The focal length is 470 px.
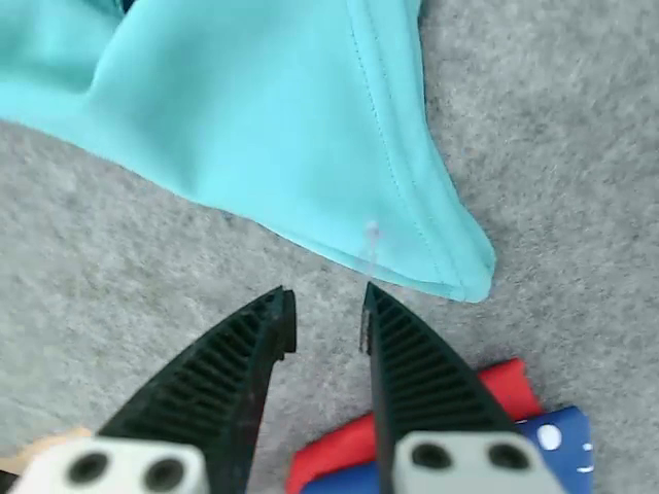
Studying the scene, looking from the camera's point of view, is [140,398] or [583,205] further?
[583,205]

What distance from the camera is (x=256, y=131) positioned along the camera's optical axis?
0.553 feet

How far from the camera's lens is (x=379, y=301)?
126mm

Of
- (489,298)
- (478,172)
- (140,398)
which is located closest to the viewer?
(140,398)

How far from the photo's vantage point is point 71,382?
246mm

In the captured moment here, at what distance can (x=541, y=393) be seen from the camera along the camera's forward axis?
0.800 feet

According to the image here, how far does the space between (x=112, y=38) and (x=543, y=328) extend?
214mm

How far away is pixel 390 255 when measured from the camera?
19.3cm

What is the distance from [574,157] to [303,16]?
4.56 inches

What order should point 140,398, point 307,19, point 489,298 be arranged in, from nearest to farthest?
point 140,398 < point 307,19 < point 489,298

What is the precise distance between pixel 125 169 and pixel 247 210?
57 millimetres

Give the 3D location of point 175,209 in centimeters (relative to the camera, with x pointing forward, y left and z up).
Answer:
(20.1, 6.4, 1.3)

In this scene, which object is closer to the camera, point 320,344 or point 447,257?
point 447,257

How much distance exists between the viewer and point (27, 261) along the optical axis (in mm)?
216

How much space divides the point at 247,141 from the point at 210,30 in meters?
0.04

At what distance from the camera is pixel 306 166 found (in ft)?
0.57

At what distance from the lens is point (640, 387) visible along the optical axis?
23.8 cm

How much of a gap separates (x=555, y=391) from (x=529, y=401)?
0.074 ft

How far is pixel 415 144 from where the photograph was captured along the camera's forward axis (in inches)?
6.79

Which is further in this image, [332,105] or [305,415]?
[305,415]

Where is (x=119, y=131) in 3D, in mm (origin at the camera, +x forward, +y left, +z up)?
(156, 68, 36)

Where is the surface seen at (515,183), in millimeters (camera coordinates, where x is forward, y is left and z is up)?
(188, -76, 23)

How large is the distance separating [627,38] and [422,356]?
0.467 ft
